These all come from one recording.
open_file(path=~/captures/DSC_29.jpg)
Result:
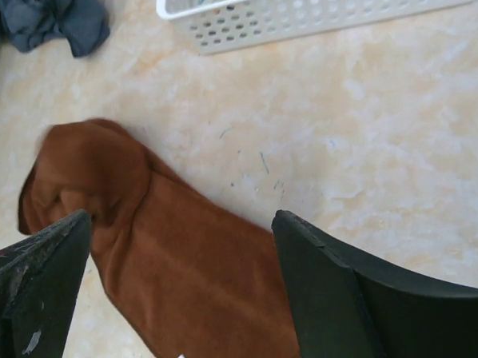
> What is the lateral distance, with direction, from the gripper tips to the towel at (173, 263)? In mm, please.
16 mm to the left.
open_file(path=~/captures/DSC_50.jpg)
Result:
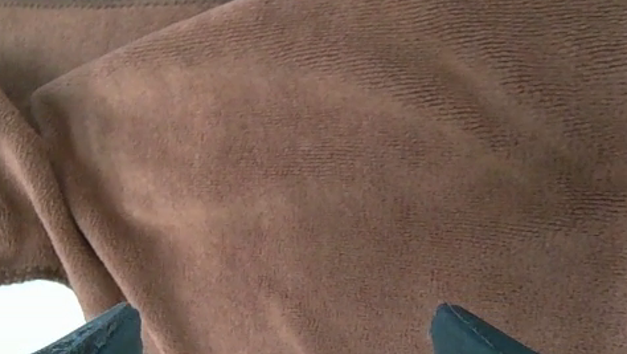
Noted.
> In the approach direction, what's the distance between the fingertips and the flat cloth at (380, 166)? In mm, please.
58 mm.
